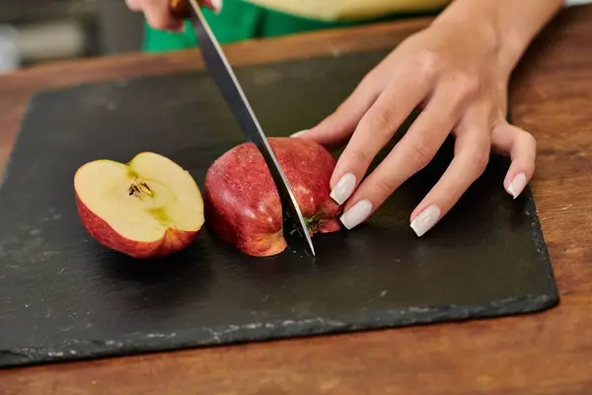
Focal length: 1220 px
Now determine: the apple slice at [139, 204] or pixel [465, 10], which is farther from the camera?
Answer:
Pixel [465, 10]
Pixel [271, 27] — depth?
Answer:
937 mm
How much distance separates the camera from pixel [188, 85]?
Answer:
874 mm
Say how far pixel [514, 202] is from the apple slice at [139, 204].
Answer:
214 mm
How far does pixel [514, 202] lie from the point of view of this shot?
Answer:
700 mm
